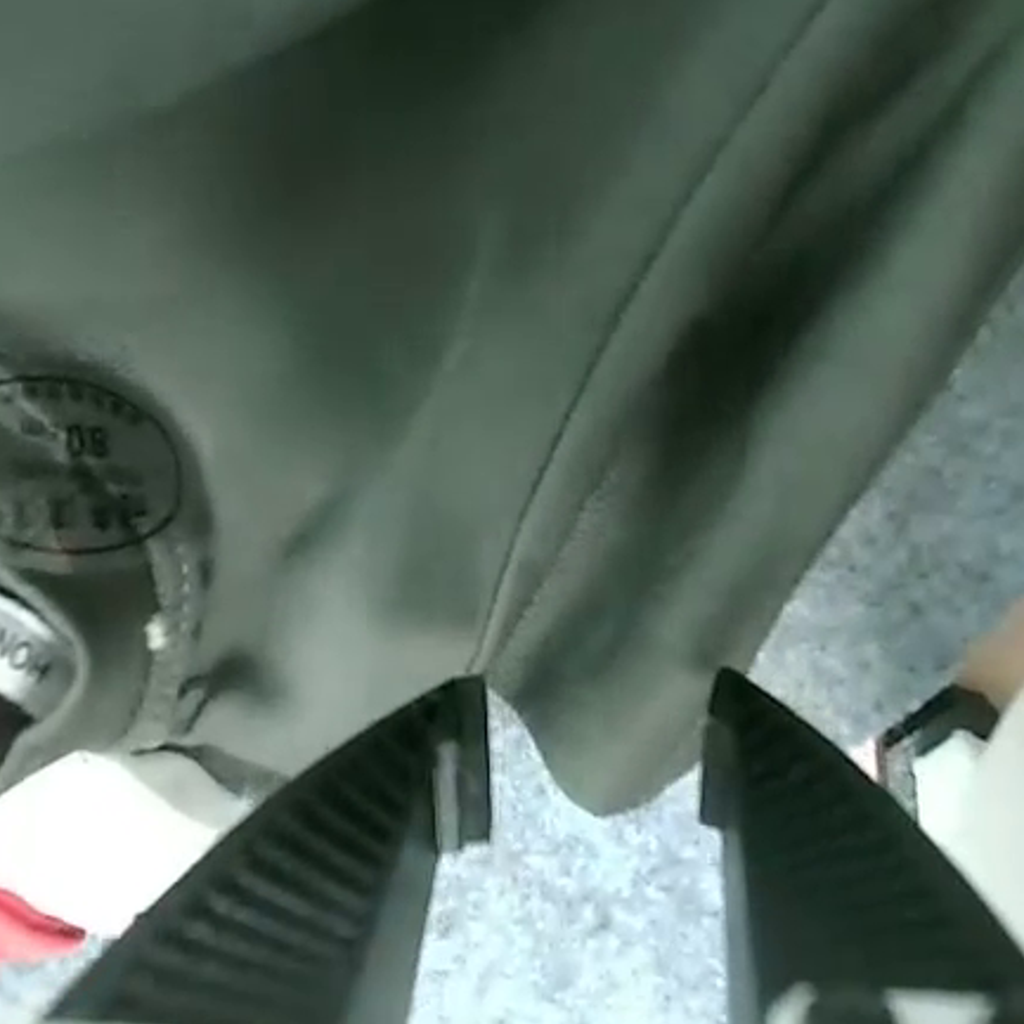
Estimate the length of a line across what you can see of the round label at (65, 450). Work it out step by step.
Real span ≈ 2.3 cm
Opposite edges: (3, 543), (106, 390)
Span in the image = √((106 - 3)² + (543 - 390)²) = 184 px
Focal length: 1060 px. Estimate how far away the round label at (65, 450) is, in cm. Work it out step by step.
Depth = focal length × real span / span in the image = 1060 × 2.3 / 184 = 13.2 cm
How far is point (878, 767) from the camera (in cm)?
17.2
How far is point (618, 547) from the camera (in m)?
0.153
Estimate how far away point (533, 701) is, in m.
0.161
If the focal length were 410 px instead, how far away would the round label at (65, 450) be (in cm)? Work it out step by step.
Depth = focal length × real span / span in the image = 410 × 2.3 / 184 = 5.1 cm
